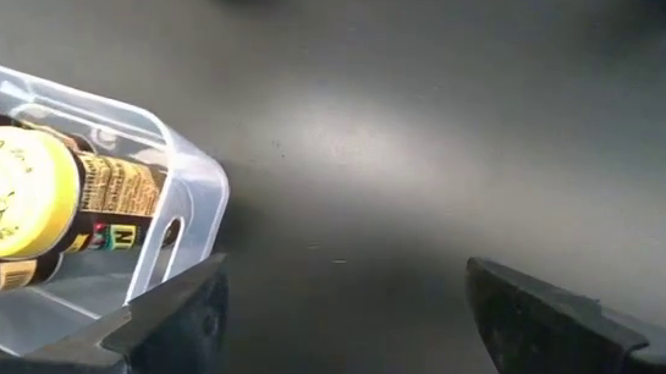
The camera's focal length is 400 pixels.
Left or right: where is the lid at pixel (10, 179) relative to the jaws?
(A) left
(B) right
A
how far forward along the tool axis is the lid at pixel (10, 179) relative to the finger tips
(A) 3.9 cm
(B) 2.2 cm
A
